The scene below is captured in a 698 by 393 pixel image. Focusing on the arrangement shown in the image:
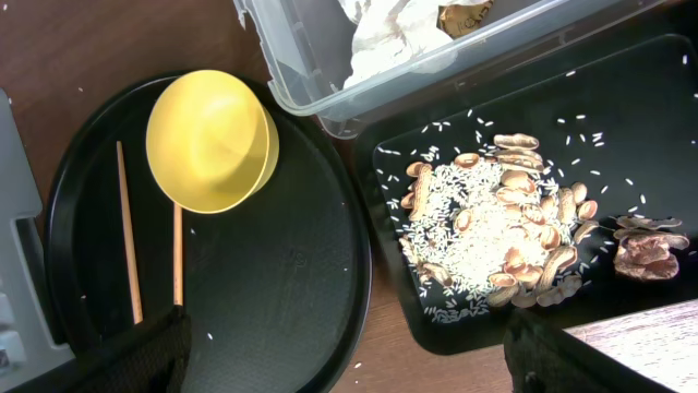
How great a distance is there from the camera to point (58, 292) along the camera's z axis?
37.9cm

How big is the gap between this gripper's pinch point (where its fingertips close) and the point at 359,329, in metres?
0.222

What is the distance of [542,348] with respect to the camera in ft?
0.252

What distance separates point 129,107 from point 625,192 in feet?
1.494

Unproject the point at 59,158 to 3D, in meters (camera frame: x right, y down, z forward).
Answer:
(-0.329, -0.042, 0.402)

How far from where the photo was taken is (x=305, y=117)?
305 millimetres

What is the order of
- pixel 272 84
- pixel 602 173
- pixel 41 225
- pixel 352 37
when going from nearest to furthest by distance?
1. pixel 272 84
2. pixel 602 173
3. pixel 352 37
4. pixel 41 225

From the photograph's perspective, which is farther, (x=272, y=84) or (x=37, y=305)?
(x=37, y=305)

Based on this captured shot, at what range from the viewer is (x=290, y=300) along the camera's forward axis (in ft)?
1.096

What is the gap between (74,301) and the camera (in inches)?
15.24

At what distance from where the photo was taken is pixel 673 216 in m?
0.259

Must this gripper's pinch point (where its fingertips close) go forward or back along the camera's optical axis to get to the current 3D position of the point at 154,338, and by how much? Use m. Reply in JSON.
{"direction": "back", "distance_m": 0.017}

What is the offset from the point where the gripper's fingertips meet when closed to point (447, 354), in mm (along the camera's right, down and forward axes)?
(80, 90, 184)

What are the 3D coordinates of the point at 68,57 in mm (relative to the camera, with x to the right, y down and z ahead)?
(-314, -156, 396)

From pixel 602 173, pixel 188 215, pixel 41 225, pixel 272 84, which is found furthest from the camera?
pixel 41 225

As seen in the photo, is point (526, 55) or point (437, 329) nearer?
point (526, 55)

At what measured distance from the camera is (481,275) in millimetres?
291

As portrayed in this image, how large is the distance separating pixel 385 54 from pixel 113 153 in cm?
30.6

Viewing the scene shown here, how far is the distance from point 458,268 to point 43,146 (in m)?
0.475

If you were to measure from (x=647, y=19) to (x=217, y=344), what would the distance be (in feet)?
1.503

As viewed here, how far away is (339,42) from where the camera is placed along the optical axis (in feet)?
1.031

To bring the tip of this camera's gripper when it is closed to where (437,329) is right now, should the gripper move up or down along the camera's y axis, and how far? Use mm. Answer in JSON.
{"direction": "down", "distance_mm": 79}

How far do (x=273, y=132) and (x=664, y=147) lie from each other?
304 millimetres

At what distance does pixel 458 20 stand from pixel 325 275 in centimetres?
23.8

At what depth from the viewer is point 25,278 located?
36.9 cm

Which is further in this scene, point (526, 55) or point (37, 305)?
point (37, 305)

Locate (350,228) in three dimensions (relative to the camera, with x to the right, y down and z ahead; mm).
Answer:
(4, 29, 317)
